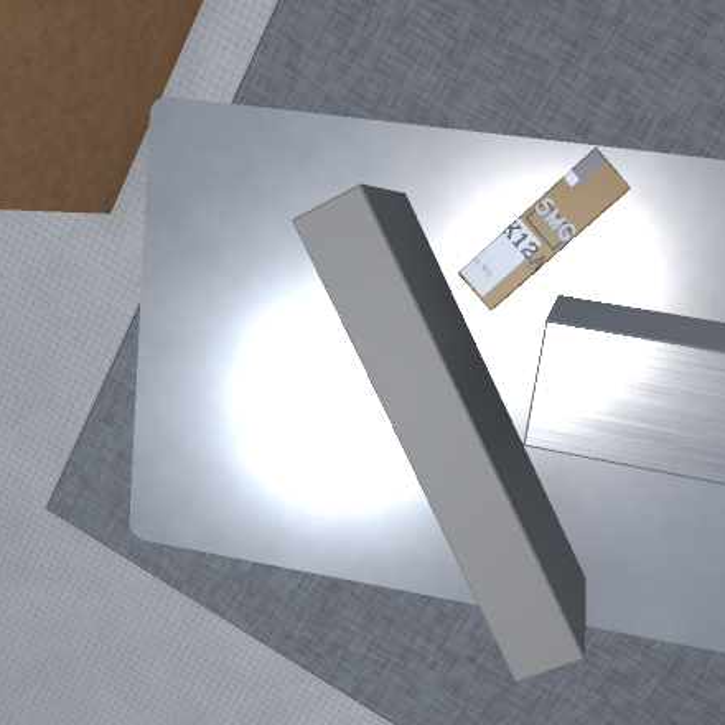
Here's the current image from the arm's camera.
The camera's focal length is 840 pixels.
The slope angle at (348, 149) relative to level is 0 degrees.
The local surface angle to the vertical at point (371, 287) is 90 degrees.
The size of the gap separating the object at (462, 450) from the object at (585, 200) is 1.0 cm.
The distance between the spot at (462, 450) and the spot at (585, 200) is 11.1 cm.
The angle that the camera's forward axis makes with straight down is 17 degrees.
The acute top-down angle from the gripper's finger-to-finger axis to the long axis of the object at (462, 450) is 64 degrees.
